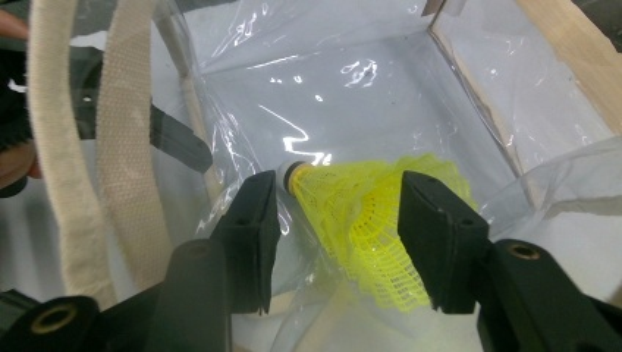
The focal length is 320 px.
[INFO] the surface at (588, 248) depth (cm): 24.4
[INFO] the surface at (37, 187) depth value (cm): 23.8
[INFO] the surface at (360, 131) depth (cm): 26.9
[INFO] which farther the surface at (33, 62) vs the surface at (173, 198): surface at (173, 198)
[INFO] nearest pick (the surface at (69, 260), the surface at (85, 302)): surface at (85, 302)
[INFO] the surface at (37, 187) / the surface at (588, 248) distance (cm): 42.3
